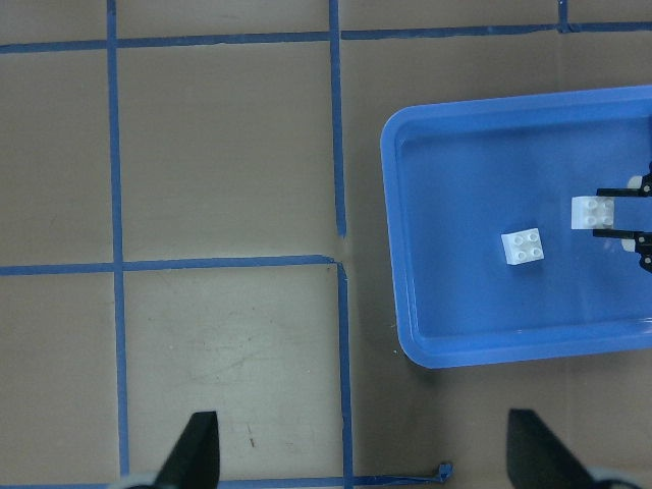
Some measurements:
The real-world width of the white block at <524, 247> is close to 3.6 cm.
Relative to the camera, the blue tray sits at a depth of 50.7 cm.
